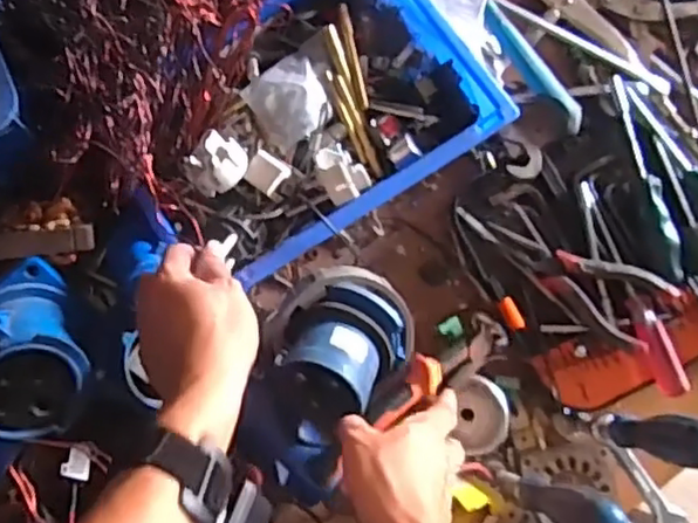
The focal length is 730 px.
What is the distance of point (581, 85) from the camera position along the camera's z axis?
736mm

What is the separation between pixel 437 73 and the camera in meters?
0.645

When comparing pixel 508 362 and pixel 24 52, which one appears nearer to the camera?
pixel 24 52

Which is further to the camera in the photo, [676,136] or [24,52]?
[676,136]

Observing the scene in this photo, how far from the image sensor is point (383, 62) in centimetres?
63.6

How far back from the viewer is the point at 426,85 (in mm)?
643

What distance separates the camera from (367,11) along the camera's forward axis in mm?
638

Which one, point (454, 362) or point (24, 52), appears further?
point (454, 362)

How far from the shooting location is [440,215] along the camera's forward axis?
703mm

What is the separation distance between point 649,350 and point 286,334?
301 millimetres

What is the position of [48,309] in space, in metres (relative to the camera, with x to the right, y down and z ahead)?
(-0.243, 0.036, 0.580)

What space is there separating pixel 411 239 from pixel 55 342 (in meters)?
0.327

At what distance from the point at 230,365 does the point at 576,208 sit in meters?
0.390

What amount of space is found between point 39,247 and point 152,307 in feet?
0.611

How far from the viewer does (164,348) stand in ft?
1.451

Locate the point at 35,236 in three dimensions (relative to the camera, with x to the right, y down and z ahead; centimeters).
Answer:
(-25.8, -2.2, 57.9)

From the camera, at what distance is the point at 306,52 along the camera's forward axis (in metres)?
0.623

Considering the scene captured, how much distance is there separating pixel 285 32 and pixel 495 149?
0.228 meters

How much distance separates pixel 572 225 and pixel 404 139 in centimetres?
17.4

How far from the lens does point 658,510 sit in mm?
638

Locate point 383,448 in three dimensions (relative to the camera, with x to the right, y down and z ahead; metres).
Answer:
(0.017, 0.110, 0.489)
